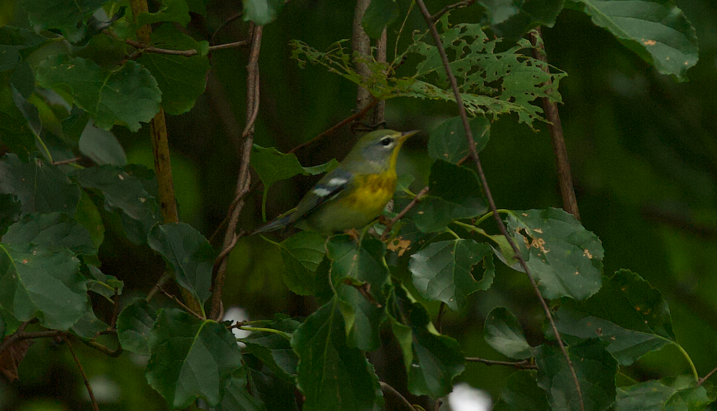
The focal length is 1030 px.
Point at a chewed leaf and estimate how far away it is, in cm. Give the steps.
Pixel: (558, 252)
Edge pixels: (518, 210), (596, 292)
Size in pixels = sqrt((596 - 518)^2 + (292 - 210)^2) = 113 px
Actual size: about 5.8 cm
Distance = focal length * actual size / size in pixels = 1030 * 5.8 / 113 = 52.9 cm
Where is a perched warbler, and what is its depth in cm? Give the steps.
Pixel: (350, 187)
Edge pixels: (254, 232), (417, 131)
Size in pixels = sqrt((417 - 254)^2 + (232 - 131)^2) = 192 px
Actual size: about 11.7 cm
Distance = focal length * actual size / size in pixels = 1030 * 11.7 / 192 = 62.8 cm
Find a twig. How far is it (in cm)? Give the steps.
Pixel: (242, 168)
Edge pixels: (216, 317), (262, 28)
Size in pixels = sqrt((262 - 216)^2 + (317 - 28)^2) = 293 px
Actual size: about 17.5 cm
Distance = focal length * actual size / size in pixels = 1030 * 17.5 / 293 = 61.5 cm
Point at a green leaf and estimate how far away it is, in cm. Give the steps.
Pixel: (483, 73)
Edge pixels: (399, 56), (558, 93)
Size in pixels = sqrt((558 - 399)^2 + (93 - 56)^2) = 163 px
Actual size: about 9.7 cm
Distance = focal length * actual size / size in pixels = 1030 * 9.7 / 163 = 61.3 cm
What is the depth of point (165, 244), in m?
0.559
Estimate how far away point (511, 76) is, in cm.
60.1
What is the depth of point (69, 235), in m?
0.552
